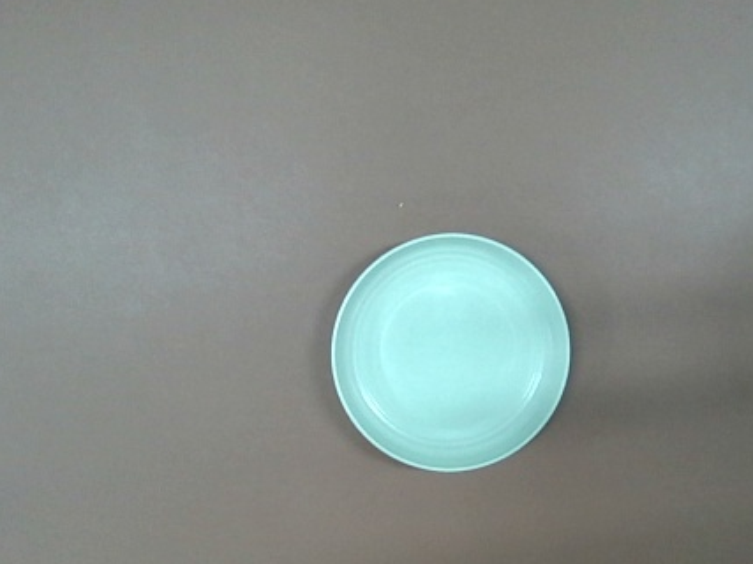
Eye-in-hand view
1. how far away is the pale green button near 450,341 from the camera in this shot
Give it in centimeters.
Somewhere near 54.2 centimeters.
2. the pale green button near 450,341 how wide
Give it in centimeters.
I'd put it at 18.3 centimeters.
